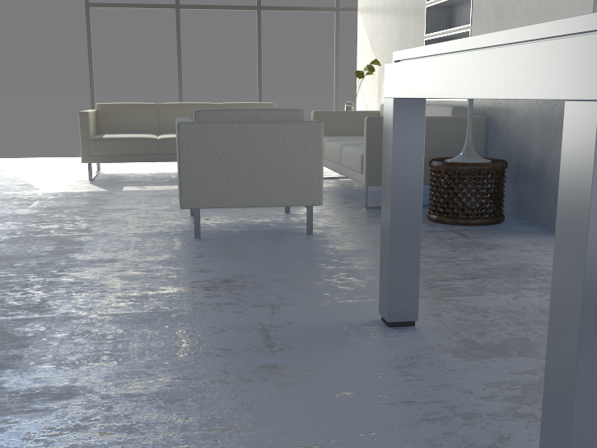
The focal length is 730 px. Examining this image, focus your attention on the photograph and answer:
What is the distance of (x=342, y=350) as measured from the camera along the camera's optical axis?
211 centimetres

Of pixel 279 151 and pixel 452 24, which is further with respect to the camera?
pixel 452 24

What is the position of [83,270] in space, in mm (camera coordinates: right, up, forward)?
(-911, -198, 3087)

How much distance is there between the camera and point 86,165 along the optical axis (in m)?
7.71

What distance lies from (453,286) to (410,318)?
22.4 inches

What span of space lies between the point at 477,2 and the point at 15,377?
407 centimetres

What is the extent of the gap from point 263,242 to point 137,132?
365 centimetres

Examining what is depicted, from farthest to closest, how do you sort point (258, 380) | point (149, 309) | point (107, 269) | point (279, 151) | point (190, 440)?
point (279, 151) → point (107, 269) → point (149, 309) → point (258, 380) → point (190, 440)

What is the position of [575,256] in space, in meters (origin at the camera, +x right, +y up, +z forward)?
(0.46, -0.05, 1.22)

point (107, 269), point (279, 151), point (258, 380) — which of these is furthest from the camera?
point (279, 151)

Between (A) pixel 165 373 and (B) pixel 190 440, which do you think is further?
(A) pixel 165 373

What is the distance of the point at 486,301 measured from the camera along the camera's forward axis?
8.57 ft

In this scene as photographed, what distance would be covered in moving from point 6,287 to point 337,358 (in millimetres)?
1470

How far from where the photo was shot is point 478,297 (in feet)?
8.75

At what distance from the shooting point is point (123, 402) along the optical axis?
5.74 ft

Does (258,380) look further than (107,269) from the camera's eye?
No

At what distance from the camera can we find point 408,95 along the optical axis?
205 centimetres

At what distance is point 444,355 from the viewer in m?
2.07

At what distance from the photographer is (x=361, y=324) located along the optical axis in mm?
2348

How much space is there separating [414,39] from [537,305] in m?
4.09

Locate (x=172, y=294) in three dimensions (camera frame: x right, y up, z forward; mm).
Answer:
(-470, -263, 2713)

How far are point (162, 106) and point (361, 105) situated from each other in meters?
2.24

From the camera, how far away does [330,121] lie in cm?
641
